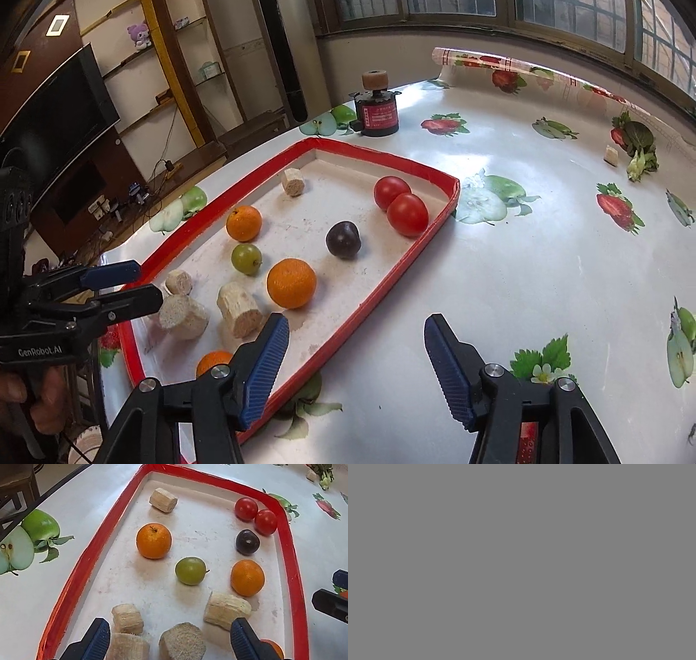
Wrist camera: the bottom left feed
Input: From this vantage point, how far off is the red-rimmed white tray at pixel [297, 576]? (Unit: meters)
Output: about 0.202 m
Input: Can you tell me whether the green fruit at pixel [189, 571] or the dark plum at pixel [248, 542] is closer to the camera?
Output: the green fruit
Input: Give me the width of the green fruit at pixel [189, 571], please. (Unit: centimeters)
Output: about 3.0 cm
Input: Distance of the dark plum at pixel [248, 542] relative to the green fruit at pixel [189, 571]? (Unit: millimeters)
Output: about 82 mm
